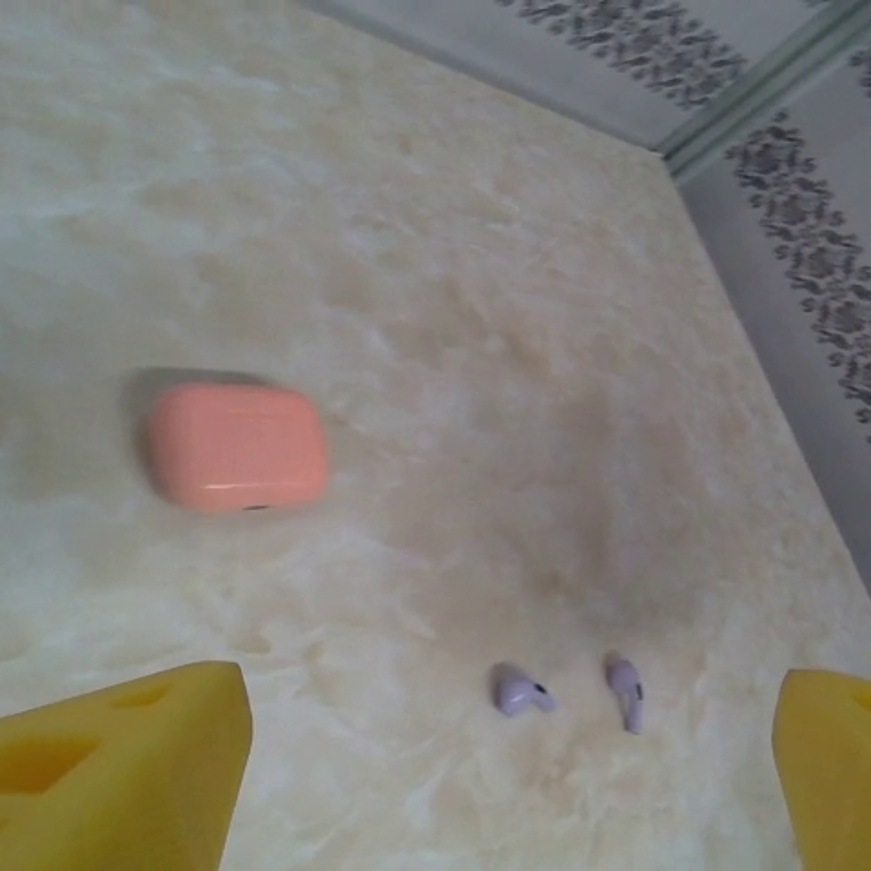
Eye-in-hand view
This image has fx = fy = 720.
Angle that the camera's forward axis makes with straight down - 46°
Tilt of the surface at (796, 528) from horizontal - 0°
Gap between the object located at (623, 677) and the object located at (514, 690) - 4.6 cm
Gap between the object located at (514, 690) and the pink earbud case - 10.7 cm
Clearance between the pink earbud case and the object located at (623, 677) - 17.1 cm
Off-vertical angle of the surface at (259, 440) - 87°
